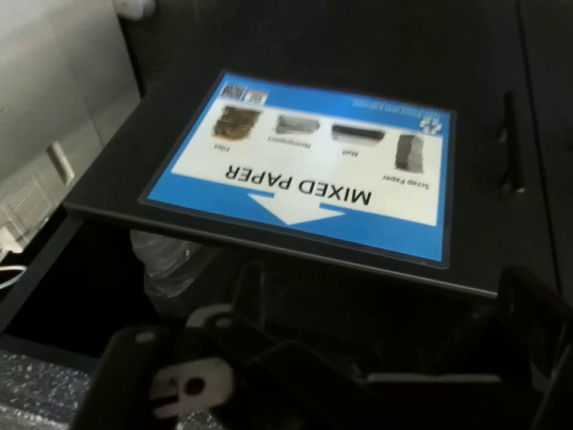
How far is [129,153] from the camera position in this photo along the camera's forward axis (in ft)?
1.520

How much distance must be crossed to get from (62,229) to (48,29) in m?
0.589

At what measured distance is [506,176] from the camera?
430 mm

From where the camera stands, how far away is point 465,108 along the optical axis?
0.514 meters

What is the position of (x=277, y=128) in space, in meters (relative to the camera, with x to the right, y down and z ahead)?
(-0.009, -0.097, 0.491)

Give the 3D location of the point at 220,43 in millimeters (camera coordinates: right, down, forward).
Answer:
(-90, -235, 605)

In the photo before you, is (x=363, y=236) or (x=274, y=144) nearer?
(x=363, y=236)

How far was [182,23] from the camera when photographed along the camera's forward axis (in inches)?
39.49

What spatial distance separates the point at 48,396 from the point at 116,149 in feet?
0.844

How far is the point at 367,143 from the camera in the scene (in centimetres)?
47.5

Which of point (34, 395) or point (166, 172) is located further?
point (166, 172)

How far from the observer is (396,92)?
0.535 metres

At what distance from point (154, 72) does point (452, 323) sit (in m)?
0.976

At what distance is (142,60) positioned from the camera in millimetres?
1108

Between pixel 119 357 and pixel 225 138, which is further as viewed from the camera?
pixel 225 138

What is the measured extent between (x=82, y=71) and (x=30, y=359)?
802 mm

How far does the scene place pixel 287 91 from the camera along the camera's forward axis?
1.754 feet

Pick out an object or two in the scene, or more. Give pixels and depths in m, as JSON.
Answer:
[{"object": "blue-white cabinet label", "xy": [313, 170], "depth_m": 0.448}]
